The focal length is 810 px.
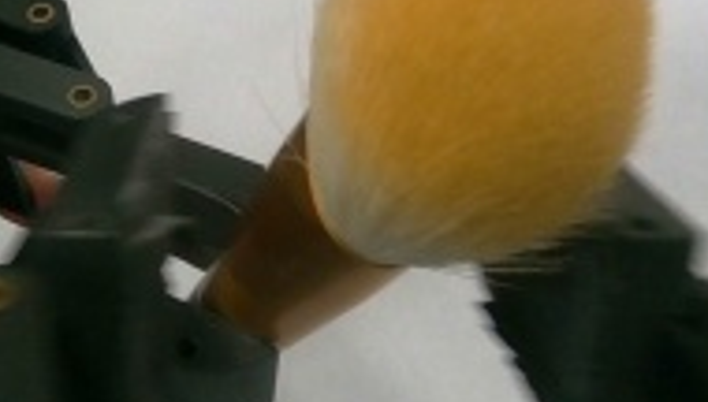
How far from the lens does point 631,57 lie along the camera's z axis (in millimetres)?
63

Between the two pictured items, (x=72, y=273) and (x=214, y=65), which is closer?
(x=72, y=273)

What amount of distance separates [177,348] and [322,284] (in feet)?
0.088

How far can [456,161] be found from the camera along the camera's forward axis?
0.065 metres

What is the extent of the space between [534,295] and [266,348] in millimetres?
42

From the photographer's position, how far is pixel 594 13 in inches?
2.43

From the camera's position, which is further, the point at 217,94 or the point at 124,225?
the point at 217,94

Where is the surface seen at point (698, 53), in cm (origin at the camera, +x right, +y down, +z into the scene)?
(9.9, -4.3, 24.7)

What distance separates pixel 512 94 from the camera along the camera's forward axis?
0.204 ft

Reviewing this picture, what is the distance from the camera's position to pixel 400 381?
23.3 cm

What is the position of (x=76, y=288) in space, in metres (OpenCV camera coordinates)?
(-0.027, 0.009, 0.077)

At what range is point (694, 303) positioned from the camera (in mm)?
81

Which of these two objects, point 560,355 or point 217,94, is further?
point 217,94

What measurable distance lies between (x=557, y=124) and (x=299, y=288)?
0.047m

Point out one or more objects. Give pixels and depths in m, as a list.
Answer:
- bristles (475, 53): 0.061 m

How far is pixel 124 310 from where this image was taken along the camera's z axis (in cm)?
7.9

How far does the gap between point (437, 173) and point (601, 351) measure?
0.096 ft

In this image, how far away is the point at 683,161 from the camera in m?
0.231
